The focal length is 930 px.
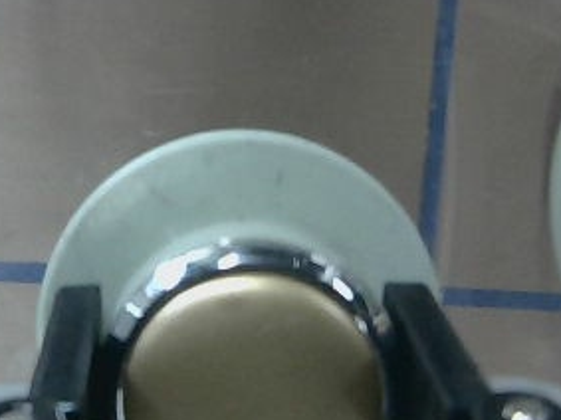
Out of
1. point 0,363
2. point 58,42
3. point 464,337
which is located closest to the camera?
point 58,42

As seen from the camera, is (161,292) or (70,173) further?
(70,173)

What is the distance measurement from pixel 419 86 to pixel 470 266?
98 millimetres

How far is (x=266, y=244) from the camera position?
0.454 feet

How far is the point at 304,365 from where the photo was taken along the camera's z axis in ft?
0.45

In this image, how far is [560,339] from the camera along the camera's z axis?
51.5 centimetres

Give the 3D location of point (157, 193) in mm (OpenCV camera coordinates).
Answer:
(-20, -3, 150)

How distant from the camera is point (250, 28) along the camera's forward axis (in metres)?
0.45

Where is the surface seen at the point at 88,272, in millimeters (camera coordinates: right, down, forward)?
(-31, 10, 151)

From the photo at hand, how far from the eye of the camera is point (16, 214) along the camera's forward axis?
0.45 m

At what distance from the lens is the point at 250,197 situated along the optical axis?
0.492 ft

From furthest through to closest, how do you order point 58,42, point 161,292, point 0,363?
1. point 0,363
2. point 58,42
3. point 161,292

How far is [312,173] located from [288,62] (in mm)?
311

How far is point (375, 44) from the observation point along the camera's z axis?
465 mm

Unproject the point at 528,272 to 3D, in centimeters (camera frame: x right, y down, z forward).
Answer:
(12.7, 3.1, 50.5)

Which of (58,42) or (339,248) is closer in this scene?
(339,248)

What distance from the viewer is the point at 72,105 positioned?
0.44m

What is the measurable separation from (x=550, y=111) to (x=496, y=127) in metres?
0.03

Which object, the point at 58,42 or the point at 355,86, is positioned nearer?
the point at 58,42

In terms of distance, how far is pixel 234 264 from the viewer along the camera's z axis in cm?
13.5
